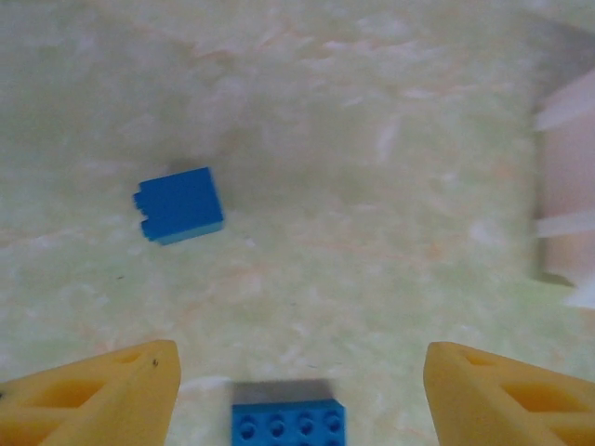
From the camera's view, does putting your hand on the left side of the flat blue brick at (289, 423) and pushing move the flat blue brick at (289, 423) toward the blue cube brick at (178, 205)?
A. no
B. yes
A. no

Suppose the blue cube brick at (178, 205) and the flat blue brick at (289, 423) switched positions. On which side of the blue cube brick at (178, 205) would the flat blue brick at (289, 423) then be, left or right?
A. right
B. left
B. left

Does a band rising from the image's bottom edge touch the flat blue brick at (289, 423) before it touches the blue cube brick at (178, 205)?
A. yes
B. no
A. yes

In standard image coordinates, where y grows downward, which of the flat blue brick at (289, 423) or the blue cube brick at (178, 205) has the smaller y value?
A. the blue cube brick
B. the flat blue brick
A. the blue cube brick

